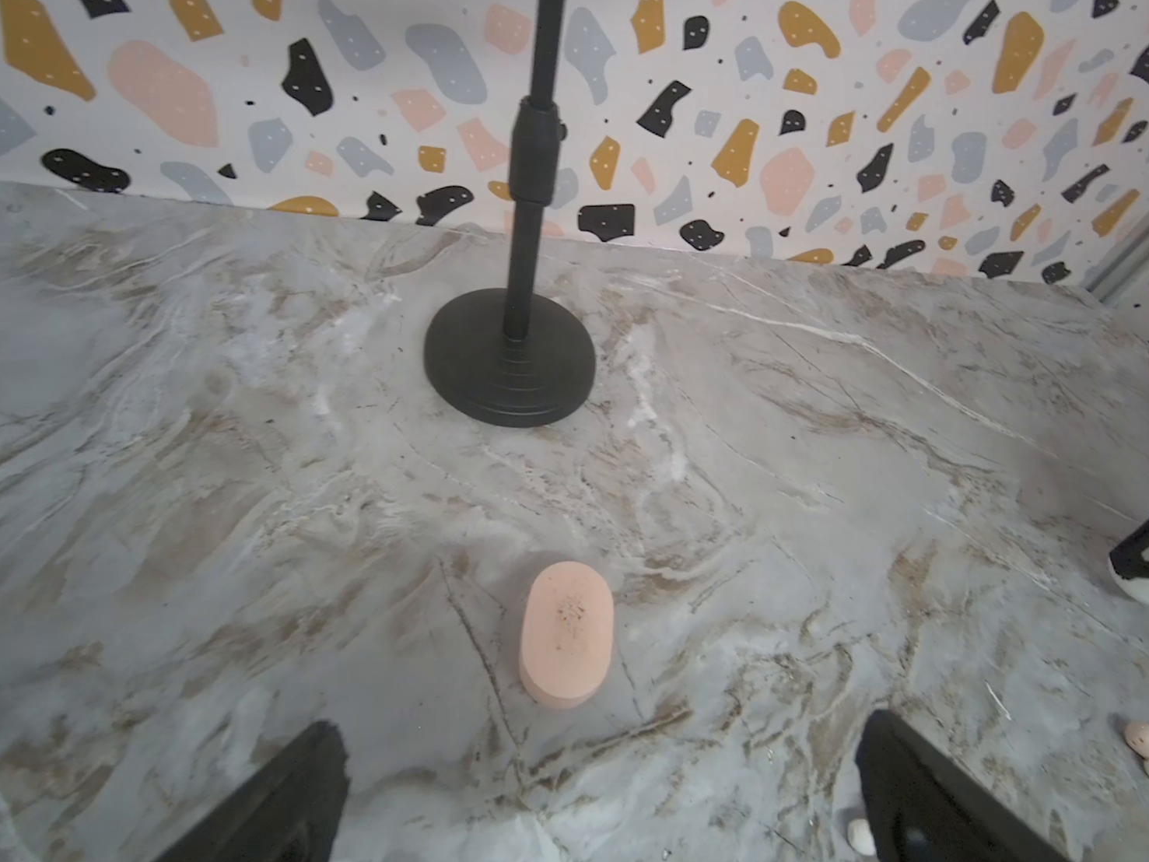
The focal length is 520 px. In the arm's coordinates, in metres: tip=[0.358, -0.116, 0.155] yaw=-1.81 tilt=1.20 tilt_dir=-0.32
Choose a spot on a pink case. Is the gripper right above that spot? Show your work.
Pink case: at (565, 643)
Going straight down, the gripper lands at: (515, 860)
Error right in the image ≈ 0.012 m
Error up in the image ≈ 0.068 m
Image right, in the arm's axes = (cos(yaw), sin(yaw)) = (cos(-1.81), sin(-1.81)) = (-0.237, -0.972)
Image up, in the arm's axes = (-sin(yaw), cos(yaw)) = (0.972, -0.237)
Move = error right * image right + error up * image up = 0.012 * (-0.237, -0.972) + 0.068 * (0.972, -0.237) = (0.063, -0.028) m
Goal = tip + move = (0.358, -0.116) + (0.063, -0.028) = (0.421, -0.144) m
Distance to move = sqrt(0.063^2 + (-0.028)^2) = 0.069 m
Lined up (within 0.02 m)? 0.069 >= 0.02, so no
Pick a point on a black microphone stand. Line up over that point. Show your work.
Black microphone stand: at (513, 356)
Going straight down, the gripper lands at: (515, 860)
Error right in the image ≈ -0.028 m
Error up in the image ≈ 0.243 m
Image right, in the arm's axes = (cos(yaw), sin(yaw)) = (cos(-1.81), sin(-1.81)) = (-0.237, -0.972)
Image up, in the arm's axes = (-sin(yaw), cos(yaw)) = (0.972, -0.237)
Move = error right * image right + error up * image up = -0.028 * (-0.237, -0.972) + 0.243 * (0.972, -0.237) = (0.243, -0.030) m
Goal = tip + move = (0.358, -0.116) + (0.243, -0.030) = (0.601, -0.146) m
Distance to move = sqrt(0.243^2 + (-0.030)^2) = 0.245 m
Lined up before moving (within 0.02 m)? 0.245 >= 0.02, so no
